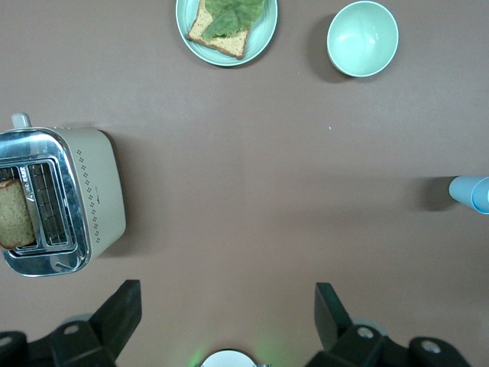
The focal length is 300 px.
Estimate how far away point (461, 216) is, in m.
0.67
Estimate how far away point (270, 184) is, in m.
0.66
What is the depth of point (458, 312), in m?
0.71
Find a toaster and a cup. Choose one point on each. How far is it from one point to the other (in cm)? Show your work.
Toaster: pixel (65, 166), depth ≈ 47.3 cm
Cup: pixel (469, 190), depth ≈ 58.2 cm
Gap across the image ≈ 73.5 cm
Depth gap = 58.2 - 47.3 = 10.9 cm
Total distance = √(gap across the image² + depth gap²) = √(73.5² + 10.9²) = 74.3 cm
